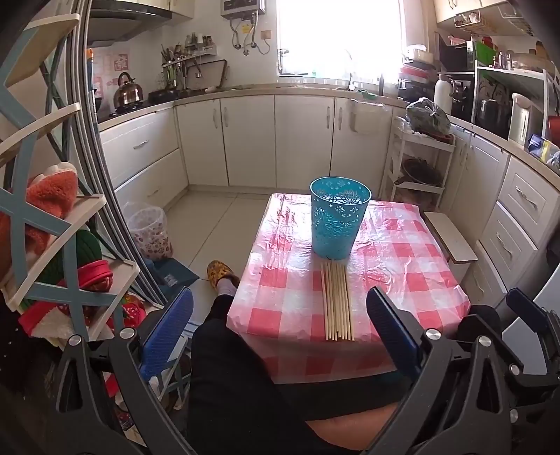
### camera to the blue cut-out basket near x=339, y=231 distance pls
approximately 43.6 centimeters

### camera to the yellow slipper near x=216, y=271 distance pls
approximately 94.0 centimeters

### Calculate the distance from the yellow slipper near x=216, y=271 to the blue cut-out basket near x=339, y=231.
approximately 67.5 centimeters

